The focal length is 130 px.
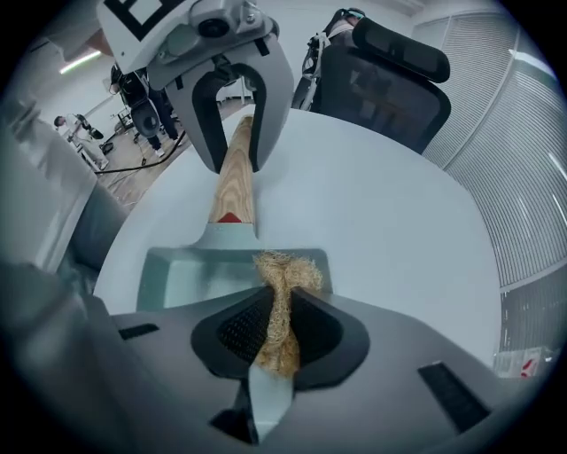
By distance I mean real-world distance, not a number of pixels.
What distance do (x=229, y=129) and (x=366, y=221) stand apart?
1.001ft

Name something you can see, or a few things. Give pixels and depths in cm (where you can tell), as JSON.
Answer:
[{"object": "pan", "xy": [176, 275], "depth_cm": 10.9}, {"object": "black office chair", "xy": [390, 63]}]

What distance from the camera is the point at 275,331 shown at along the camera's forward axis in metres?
0.092

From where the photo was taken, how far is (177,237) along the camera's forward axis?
5.26 inches

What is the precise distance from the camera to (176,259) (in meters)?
0.113

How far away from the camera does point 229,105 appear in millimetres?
2014

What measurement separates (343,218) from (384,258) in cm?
7.0

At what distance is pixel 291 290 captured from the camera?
10.3 centimetres

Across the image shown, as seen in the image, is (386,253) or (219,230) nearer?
(219,230)

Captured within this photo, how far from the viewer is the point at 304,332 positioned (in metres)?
0.082

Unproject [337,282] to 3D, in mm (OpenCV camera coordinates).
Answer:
(51, 57, 120)

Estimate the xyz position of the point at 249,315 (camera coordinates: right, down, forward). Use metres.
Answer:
(-0.021, 0.055, 0.070)

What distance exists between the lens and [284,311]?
0.099 metres

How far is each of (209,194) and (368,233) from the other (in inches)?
8.25

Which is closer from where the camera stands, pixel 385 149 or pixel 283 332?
pixel 283 332

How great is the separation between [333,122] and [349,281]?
388mm

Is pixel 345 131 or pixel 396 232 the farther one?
pixel 345 131

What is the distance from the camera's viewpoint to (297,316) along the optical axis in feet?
0.308
